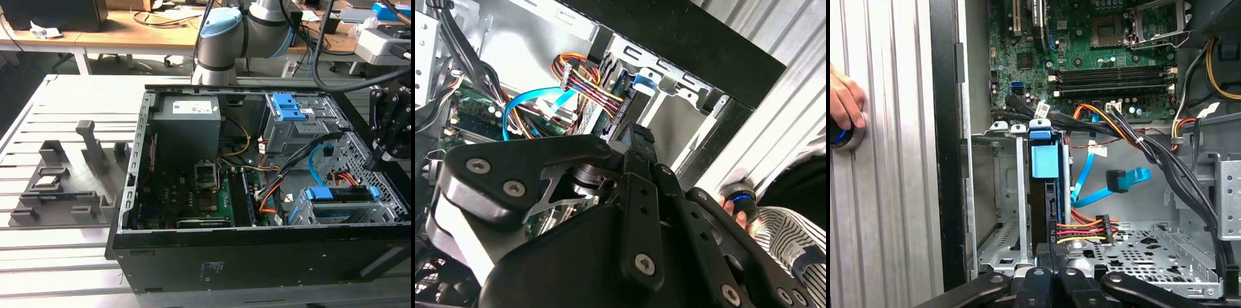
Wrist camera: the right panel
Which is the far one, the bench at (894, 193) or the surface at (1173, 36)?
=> The bench at (894, 193).
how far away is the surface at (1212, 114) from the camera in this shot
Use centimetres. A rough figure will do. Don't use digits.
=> Twenty-five centimetres.
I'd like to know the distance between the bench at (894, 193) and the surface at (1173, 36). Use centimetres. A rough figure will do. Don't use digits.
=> Forty-five centimetres.
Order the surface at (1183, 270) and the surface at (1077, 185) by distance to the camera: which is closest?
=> The surface at (1183, 270).
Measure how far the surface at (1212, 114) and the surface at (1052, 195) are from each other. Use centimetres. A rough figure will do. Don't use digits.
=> Eighteen centimetres.
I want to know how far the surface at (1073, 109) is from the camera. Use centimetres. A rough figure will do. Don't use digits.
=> Thirty-four centimetres.
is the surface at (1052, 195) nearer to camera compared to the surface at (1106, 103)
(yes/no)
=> Yes.
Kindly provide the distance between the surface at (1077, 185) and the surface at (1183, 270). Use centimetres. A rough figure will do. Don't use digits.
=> Thirteen centimetres.
